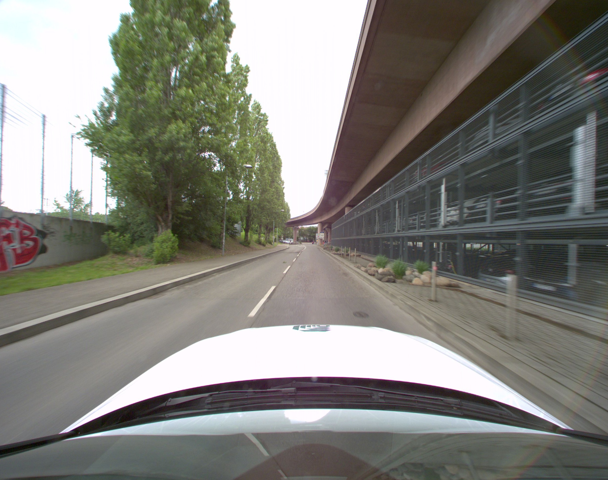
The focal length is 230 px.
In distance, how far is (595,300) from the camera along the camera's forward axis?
5.22 meters

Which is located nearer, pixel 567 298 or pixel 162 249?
pixel 567 298

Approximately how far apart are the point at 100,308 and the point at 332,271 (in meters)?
8.29

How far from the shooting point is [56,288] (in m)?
6.33

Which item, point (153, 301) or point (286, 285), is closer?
point (153, 301)

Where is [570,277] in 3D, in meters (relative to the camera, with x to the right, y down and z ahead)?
(5.73, 0.84, 4.98)

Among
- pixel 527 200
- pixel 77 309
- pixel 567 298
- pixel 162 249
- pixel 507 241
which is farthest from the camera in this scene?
pixel 162 249

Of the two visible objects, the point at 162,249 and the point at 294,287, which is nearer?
the point at 294,287

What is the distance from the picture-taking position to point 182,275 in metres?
8.82

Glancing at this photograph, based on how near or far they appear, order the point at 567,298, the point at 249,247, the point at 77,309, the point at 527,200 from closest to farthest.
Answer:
the point at 77,309 → the point at 567,298 → the point at 527,200 → the point at 249,247

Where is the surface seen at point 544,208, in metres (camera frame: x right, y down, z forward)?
(5.71, -0.73, 5.50)

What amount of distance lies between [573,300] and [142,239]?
2378cm

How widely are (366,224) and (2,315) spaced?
2281 centimetres

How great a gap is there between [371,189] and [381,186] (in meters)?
11.7

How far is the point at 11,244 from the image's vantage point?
989cm

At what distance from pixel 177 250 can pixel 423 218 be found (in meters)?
14.4

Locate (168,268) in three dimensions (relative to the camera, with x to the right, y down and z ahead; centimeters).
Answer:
(-685, 142, 1113)

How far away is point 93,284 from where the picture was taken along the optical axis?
23.0 feet

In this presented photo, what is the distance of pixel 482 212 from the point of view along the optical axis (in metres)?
7.49

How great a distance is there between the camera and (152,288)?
6487 mm

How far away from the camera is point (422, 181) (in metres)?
11.6

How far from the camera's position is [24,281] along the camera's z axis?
770cm

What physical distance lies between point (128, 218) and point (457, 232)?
2274 cm
